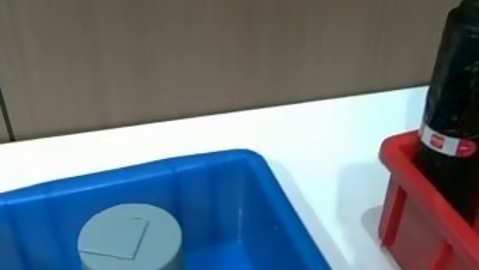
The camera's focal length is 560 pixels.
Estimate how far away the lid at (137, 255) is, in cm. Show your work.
Actual span ≈ 4.5 cm
Edges: (80, 255), (180, 255)
Span in the image = 180 - 80 = 100 px
Depth = focal length * actual span / span in the image = 560 * 4.5 / 100 = 25.2 cm
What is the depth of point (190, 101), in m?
0.487
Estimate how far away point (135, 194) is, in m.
0.322
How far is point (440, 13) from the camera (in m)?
0.475
